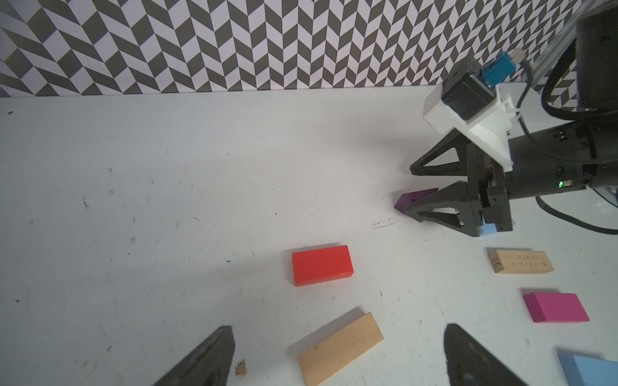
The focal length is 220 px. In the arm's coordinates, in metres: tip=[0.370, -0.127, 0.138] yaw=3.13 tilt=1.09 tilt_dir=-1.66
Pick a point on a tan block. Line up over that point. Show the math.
Tan block: pixel (339, 347)
Spot straight below the gripper: (301, 345)
Gap right in the image ≈ 0.032 m
Gap up in the image ≈ -0.002 m
Image right, in the arm's axes = (cos(yaw), sin(yaw)) = (cos(3.13), sin(3.13)) = (-1.000, 0.012)
Image up, in the arm's axes = (-sin(yaw), cos(yaw)) = (-0.012, -1.000)
Move = gap right × image right + gap up × image up = 0.032 × (-1.000, 0.012) + (-0.002) × (-0.012, -1.000) = (-0.032, 0.002) m
Target = tip + move = (0.370, -0.127) + (-0.032, 0.002) = (0.338, -0.125) m
Distance to move = √((-0.032)² + 0.002²) = 0.032 m
Already lined up (within 0.02 m)? 0.032 ≥ 0.02, so no
